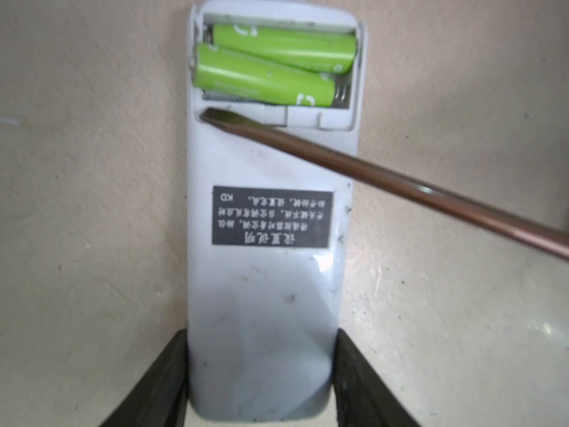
the spot at column 478, row 139-the spot at column 322, row 228 closer to camera: the spot at column 322, row 228
range the spot at column 304, row 92 to the white remote control at column 264, row 295: 5.9 centimeters
distance camera to the white remote control at column 264, row 295: 7.6 centimeters
